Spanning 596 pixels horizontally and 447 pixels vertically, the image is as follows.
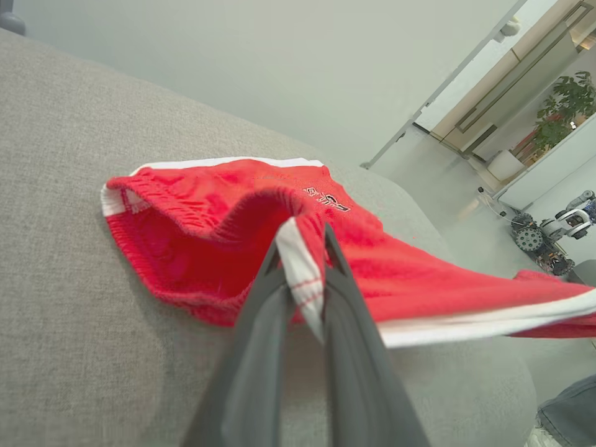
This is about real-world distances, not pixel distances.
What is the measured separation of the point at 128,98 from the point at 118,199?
158 mm

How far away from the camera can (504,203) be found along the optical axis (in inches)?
133.84

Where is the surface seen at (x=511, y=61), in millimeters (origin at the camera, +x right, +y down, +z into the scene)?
(2394, -1822, 3303)

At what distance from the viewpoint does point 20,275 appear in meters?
0.148

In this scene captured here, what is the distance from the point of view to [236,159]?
0.295 metres

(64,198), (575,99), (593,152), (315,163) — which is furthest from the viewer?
(575,99)

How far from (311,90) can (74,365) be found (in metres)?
0.746

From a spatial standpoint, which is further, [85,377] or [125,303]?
[125,303]

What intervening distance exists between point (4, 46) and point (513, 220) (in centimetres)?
373.1

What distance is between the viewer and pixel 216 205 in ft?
0.680

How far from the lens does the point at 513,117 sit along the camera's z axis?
12.567 feet

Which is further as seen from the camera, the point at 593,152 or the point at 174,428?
the point at 593,152

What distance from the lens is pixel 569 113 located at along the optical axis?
3.662 meters

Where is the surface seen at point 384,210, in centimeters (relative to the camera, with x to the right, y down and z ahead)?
(14.2, -2.1, 49.9)

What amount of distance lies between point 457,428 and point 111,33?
0.783 m

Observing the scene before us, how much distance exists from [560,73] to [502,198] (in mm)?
1766

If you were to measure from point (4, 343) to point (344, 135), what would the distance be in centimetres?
87.6

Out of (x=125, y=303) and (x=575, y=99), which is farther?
(x=575, y=99)

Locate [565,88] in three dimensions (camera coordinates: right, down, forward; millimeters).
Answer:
(3291, -1661, 3600)

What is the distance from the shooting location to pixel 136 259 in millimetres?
186

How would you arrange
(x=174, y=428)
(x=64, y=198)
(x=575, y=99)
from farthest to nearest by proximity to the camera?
(x=575, y=99) > (x=64, y=198) > (x=174, y=428)

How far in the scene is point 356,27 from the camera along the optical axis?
2.173 feet

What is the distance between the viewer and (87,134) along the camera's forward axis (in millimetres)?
229
